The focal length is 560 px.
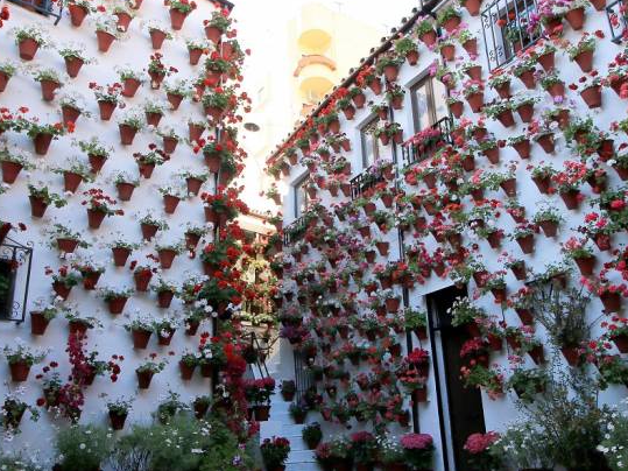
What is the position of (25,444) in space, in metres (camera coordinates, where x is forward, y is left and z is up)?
(5.47, 2.81, -2.04)

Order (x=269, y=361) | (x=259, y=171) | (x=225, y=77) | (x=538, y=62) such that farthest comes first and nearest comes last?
1. (x=259, y=171)
2. (x=269, y=361)
3. (x=225, y=77)
4. (x=538, y=62)

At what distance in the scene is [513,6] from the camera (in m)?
7.70

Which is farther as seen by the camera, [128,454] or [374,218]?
[374,218]

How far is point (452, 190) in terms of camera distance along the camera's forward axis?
7955 millimetres

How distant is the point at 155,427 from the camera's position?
5.73 metres

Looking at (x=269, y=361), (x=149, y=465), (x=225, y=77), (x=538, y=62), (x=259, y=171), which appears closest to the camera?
(x=149, y=465)

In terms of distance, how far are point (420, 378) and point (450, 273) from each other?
1598 mm

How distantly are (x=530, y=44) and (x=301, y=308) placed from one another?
6283 mm

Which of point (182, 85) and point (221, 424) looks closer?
point (221, 424)

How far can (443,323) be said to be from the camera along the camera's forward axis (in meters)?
8.17

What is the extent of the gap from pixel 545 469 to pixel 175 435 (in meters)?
4.00

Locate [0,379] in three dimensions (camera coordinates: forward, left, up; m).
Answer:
(5.49, 3.05, -1.40)

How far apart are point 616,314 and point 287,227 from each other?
7431mm

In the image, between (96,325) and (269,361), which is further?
(269,361)

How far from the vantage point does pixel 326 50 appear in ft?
61.8

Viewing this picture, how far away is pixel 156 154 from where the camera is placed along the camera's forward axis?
7.16 m

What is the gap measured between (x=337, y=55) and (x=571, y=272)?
547 inches

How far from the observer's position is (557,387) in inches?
240

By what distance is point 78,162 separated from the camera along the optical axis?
6.69 m

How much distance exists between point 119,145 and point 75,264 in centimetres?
170

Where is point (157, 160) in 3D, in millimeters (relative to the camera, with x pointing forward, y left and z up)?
(7147, 1966, 943)

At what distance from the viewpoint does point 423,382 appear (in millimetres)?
7977
